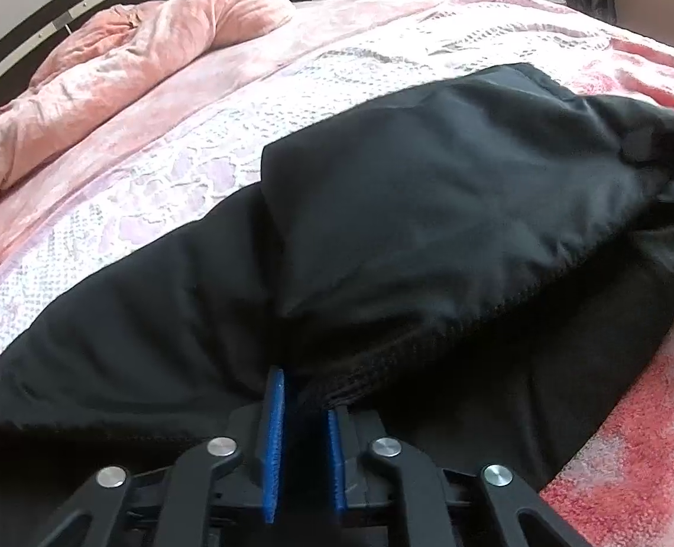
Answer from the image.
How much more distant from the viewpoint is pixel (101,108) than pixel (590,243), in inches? 21.3 inches.
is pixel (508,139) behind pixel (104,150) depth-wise No.
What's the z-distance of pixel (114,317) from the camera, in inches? 5.9 inches.
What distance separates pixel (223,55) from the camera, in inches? 27.9 inches.
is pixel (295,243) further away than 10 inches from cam No.
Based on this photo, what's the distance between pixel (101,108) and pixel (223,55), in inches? 12.3 inches.
